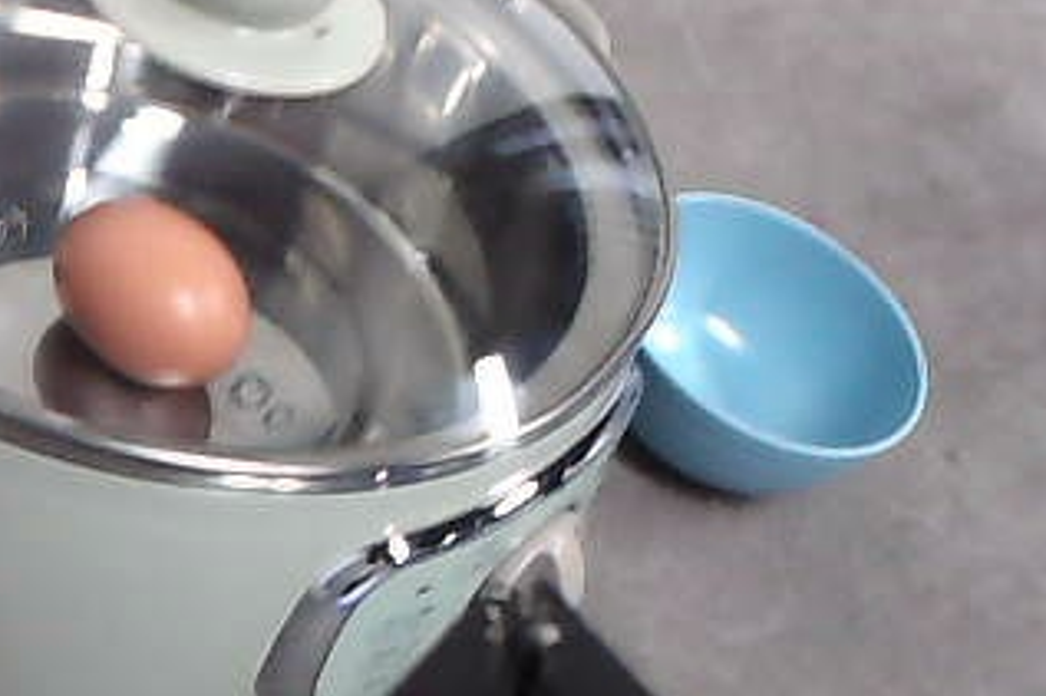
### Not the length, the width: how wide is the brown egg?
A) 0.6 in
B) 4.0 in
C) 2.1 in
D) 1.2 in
C

